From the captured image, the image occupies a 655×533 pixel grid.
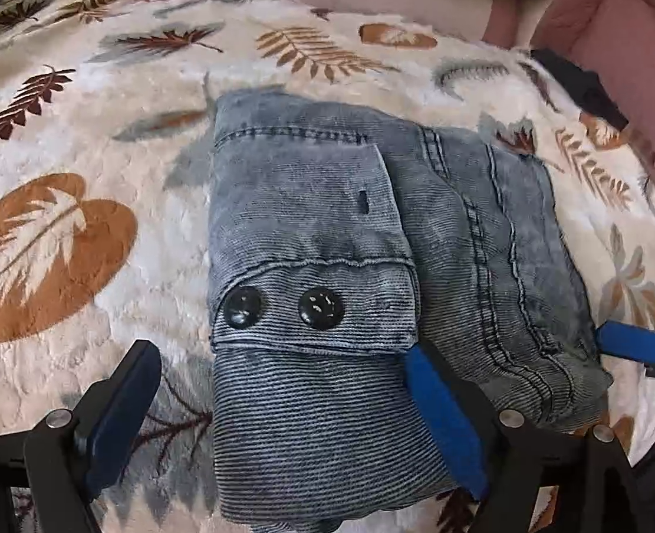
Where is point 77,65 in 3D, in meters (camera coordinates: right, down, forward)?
(-0.256, -0.211, 0.269)

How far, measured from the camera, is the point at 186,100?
25.8 cm

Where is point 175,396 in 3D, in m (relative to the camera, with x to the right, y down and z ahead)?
(-0.062, 0.055, 0.136)

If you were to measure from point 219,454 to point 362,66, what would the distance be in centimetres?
38.3

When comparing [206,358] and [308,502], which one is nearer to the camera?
[308,502]

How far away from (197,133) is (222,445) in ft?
0.70

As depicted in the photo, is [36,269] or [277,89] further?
[277,89]

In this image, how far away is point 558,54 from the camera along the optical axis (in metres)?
0.57

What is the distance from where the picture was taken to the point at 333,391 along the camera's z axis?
4.10 inches

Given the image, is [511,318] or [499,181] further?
[499,181]

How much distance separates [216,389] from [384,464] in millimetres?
57

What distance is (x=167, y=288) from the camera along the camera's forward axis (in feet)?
0.53

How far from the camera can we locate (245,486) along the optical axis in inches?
3.38

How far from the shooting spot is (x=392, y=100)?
1.059 ft

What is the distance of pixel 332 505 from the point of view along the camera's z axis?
3.34 inches

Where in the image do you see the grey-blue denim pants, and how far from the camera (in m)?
(340, 268), 0.130 m

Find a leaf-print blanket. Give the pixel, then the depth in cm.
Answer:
(16, 172), 17.6 cm

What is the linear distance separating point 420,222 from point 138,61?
32.6 centimetres

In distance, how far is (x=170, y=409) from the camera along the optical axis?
0.433 feet
